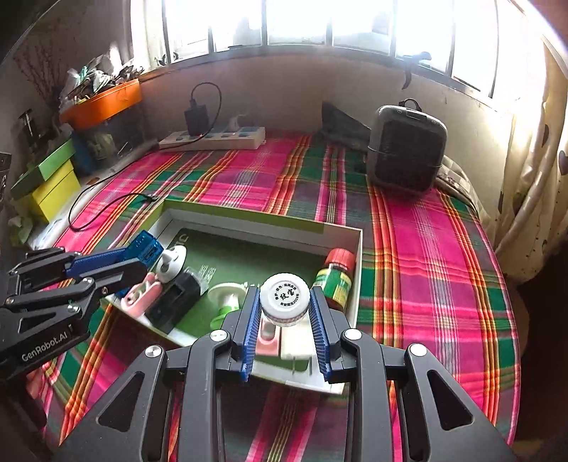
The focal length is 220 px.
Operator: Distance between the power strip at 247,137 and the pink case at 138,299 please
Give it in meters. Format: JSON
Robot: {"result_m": 0.357}
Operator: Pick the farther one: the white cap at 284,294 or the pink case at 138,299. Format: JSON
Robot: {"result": "pink case"}
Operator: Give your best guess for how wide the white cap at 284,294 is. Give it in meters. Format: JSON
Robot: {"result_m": 0.025}
